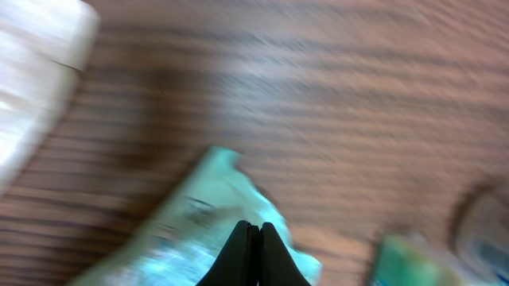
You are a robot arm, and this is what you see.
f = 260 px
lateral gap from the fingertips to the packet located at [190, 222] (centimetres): 3 to the left
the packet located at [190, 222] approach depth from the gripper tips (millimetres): 20
